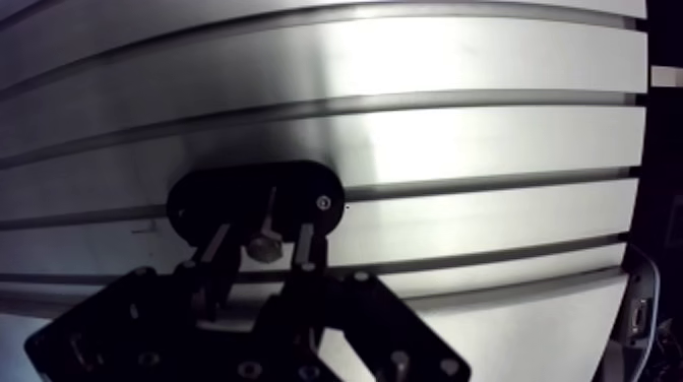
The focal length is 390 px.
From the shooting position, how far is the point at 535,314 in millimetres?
236

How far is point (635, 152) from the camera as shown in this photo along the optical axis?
0.204 metres

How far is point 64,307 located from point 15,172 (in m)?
0.117

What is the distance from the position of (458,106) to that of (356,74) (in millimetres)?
59

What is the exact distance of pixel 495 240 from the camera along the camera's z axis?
0.228 meters

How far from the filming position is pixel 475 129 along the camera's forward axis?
0.670 feet

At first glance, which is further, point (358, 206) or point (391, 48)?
point (358, 206)

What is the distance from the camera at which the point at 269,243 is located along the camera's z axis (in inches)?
6.79

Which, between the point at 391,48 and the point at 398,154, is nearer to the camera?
the point at 391,48

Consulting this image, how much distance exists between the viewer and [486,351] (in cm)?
24.7

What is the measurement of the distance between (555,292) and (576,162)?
0.091 metres

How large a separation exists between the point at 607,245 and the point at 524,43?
0.512 feet

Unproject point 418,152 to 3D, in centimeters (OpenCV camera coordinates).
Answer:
(4.4, -2.7, 21.0)

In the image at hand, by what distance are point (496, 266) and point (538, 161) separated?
73 mm

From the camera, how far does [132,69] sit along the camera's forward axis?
193mm

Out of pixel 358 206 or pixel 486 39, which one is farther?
pixel 358 206

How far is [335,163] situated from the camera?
213 mm

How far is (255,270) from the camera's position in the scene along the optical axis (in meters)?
0.240

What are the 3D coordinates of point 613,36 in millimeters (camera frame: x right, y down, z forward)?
(169, -101, 178)

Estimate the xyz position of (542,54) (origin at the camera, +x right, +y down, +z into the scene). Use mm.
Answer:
(115, -83, 186)

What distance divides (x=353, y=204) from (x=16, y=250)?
0.279m
